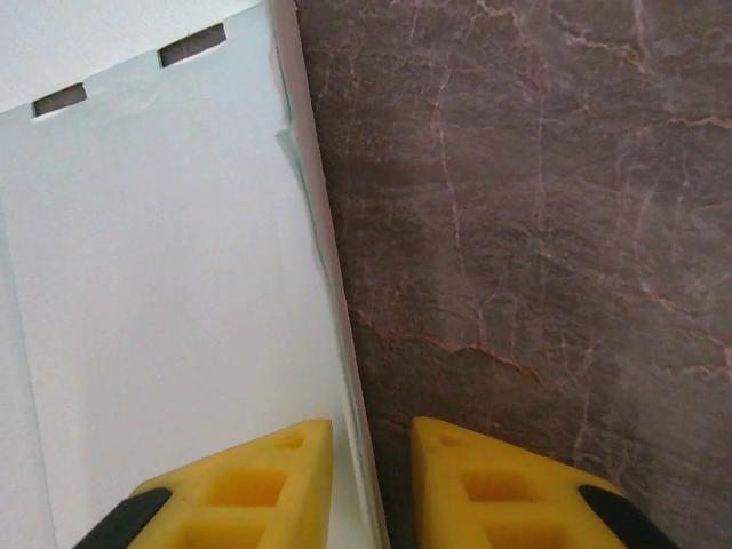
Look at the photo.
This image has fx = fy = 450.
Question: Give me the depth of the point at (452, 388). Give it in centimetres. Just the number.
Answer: 9.3

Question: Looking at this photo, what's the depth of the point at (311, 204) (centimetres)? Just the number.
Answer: 9.9

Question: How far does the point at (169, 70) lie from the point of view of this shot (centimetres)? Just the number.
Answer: 11.1

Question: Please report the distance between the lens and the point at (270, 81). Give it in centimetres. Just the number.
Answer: 10.2

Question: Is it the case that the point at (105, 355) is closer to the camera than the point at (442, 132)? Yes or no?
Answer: no

